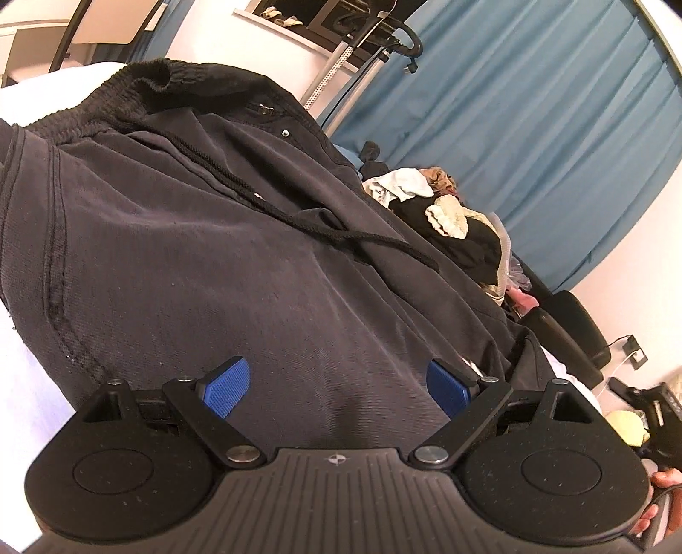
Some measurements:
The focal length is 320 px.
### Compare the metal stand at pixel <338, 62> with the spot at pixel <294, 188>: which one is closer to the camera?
The spot at pixel <294, 188>.

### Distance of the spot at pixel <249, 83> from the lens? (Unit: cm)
33.6 centimeters.

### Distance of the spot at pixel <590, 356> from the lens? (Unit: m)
1.208 meters.

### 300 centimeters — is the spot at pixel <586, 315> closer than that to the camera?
Yes.

